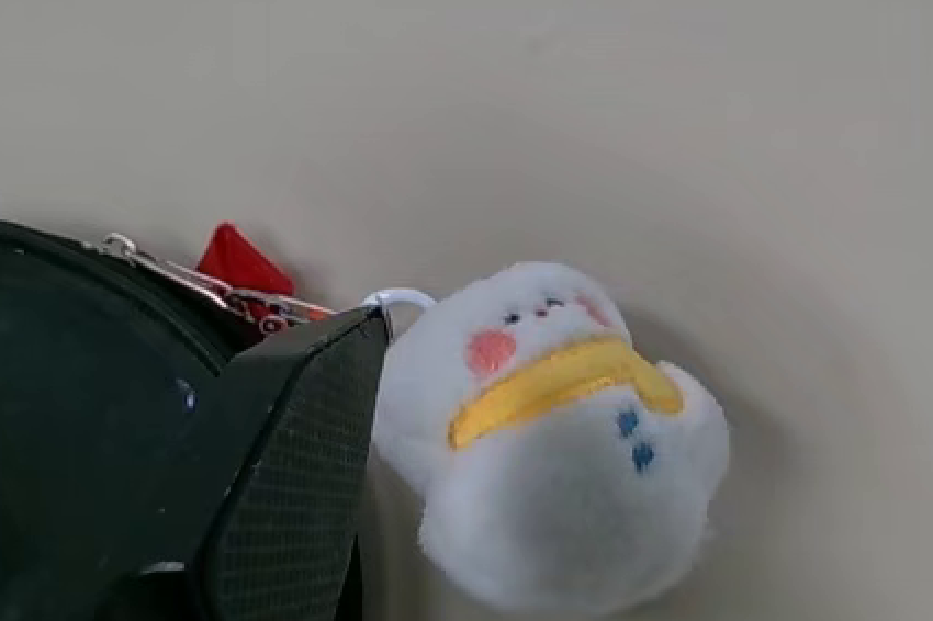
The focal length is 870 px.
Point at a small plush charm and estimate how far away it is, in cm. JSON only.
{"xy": [547, 464], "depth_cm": 13.5}
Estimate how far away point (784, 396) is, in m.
0.178
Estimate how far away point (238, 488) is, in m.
0.065
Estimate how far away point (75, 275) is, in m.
0.173
